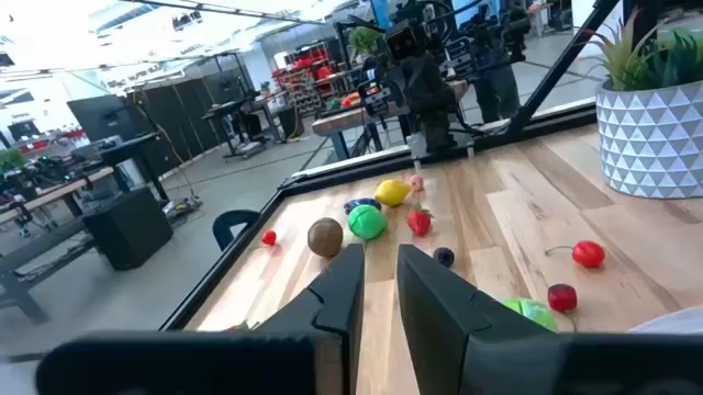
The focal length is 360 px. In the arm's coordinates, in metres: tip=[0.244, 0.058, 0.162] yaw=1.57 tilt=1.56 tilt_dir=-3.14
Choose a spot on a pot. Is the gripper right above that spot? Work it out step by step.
Pot: at (650, 138)
Going straight down, the gripper lands: below the picture
Error right in the picture ≈ 0.283 m
Error up in the picture ≈ 0.273 m
Picture right, in the arm's axes = (cos(yaw), sin(yaw)) = (cos(1.57), sin(1.57)) = (0.001, 1.000)
Picture up, in the arm's axes = (-sin(yaw), cos(yaw)) = (-1.000, 0.001)
Move = error right * picture right + error up * picture up = 0.283 * (0.001, 1.000) + 0.273 * (-1.000, 0.001) = (-0.273, 0.283) m
New position = tip + move = (0.244, 0.058) + (-0.273, 0.283) = (-0.029, 0.341) m
Length of the move = sqrt((-0.273)^2 + 0.283^2) = 0.393 m
Lined up (within 0.02 m)? 0.393 >= 0.02, so no
